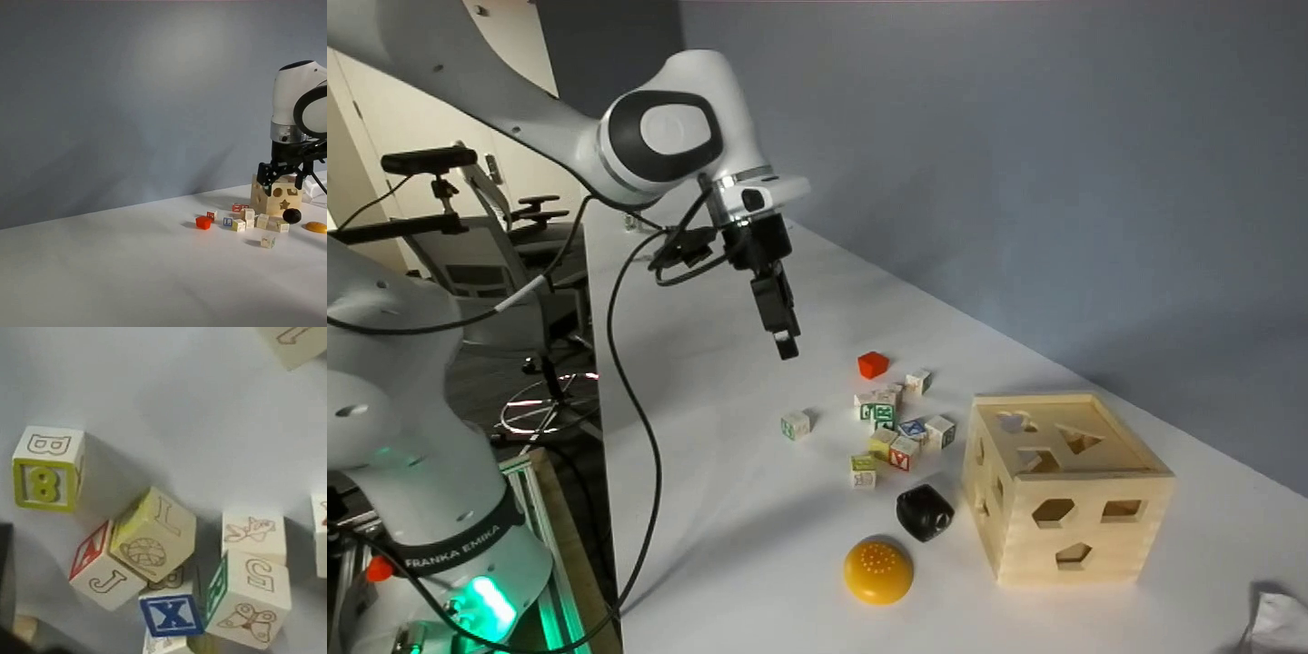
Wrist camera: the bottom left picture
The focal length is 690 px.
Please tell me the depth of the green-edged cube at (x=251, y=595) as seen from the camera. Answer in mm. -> About 315 mm.
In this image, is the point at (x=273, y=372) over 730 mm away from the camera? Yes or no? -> No.
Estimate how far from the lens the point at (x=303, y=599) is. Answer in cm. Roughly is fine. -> Somewhere near 39 cm.
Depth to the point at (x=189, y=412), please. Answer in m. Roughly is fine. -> I'd say 0.33 m.
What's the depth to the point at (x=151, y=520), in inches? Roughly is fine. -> The camera is 13 in from the point at (x=151, y=520).
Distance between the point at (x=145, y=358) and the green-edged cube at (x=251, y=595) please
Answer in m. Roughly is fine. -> Roughly 0.12 m in a straight line.
